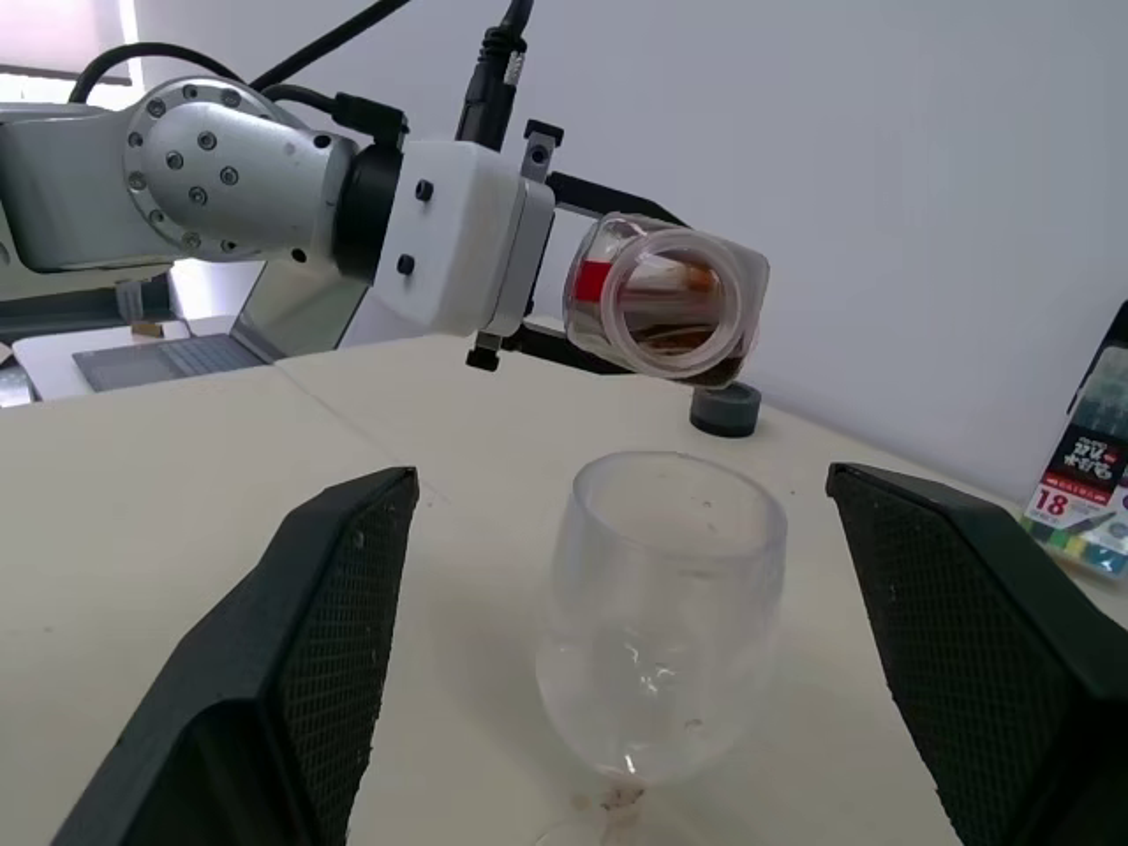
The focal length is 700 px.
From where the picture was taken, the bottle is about 19.7cm away.
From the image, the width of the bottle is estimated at 5.6cm.
